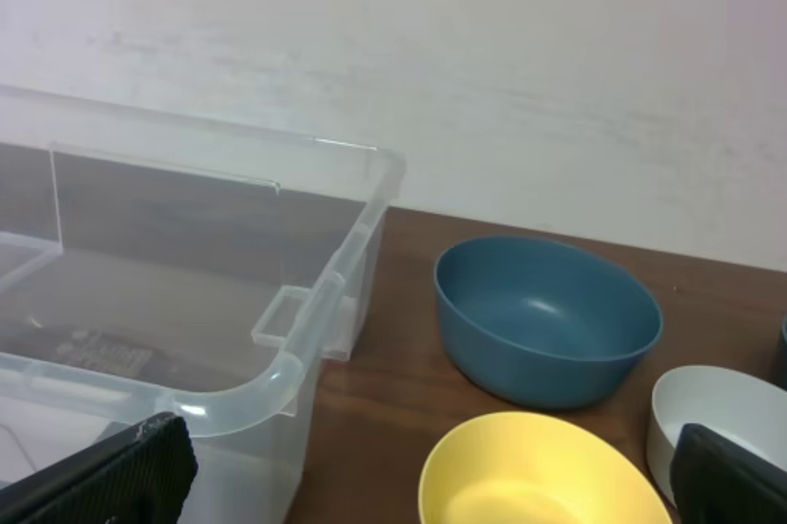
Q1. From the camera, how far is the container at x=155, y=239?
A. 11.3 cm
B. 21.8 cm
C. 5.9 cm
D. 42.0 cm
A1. D

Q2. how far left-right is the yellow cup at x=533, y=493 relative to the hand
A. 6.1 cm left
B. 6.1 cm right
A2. B

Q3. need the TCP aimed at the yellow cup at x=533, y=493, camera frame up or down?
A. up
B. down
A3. B

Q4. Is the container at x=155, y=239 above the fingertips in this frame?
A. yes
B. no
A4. A

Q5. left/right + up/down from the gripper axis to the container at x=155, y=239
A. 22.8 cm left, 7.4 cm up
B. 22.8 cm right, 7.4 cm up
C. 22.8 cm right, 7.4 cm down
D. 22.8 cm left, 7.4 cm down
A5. D

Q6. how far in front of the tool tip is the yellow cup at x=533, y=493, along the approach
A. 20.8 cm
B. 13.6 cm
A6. B

